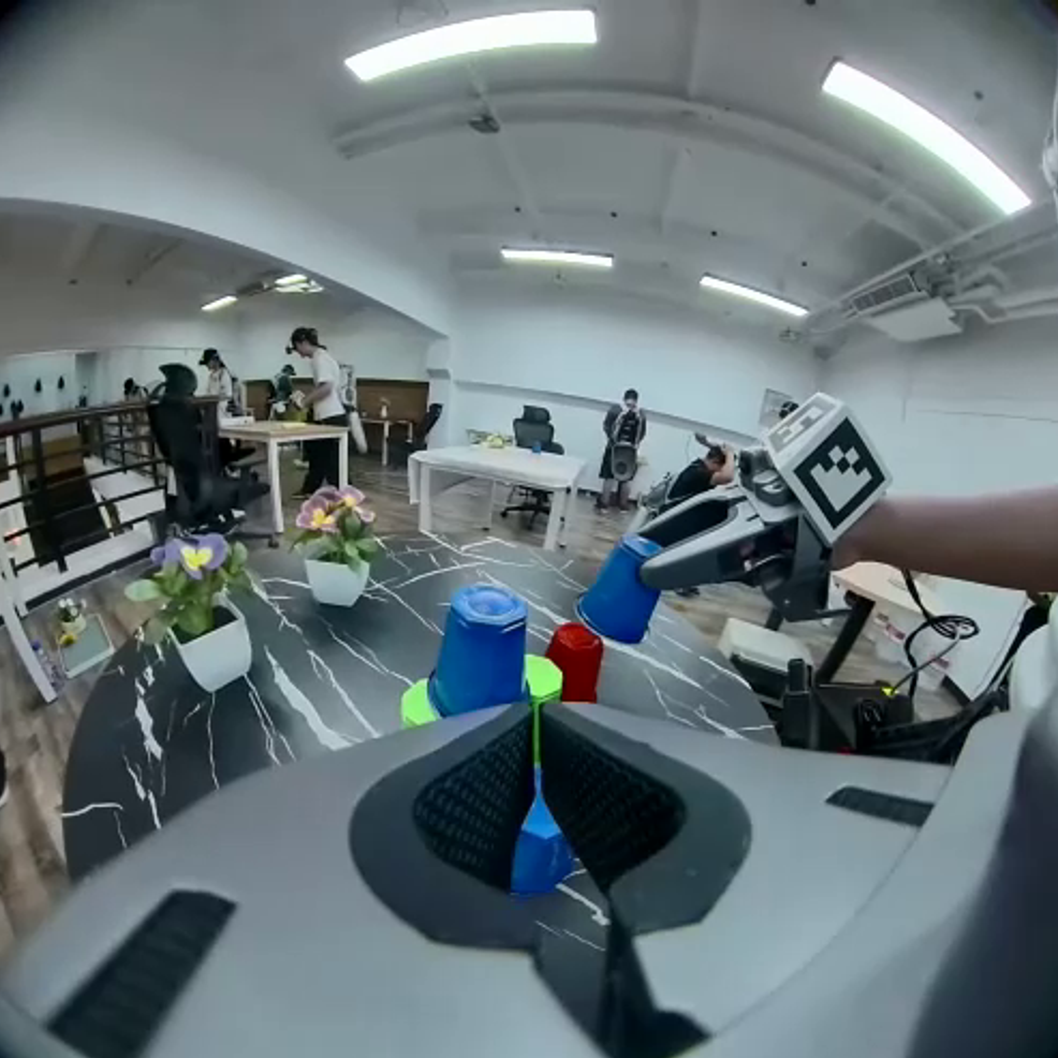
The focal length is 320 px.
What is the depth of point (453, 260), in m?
3.617
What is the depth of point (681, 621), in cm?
51.5
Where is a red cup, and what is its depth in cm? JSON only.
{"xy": [574, 651], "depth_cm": 28.8}
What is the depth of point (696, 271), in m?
2.936
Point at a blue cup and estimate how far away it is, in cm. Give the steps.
Pixel: (616, 608)
Edge pixels: (605, 635), (640, 536)
Size in the image = sqrt((640 - 605)^2 + (635 - 536)^2) = 105 px
Real size ≈ 8.7 cm
Distance = focal length * real size / size in the image = 320 * 8.7 / 105 = 26.5 cm
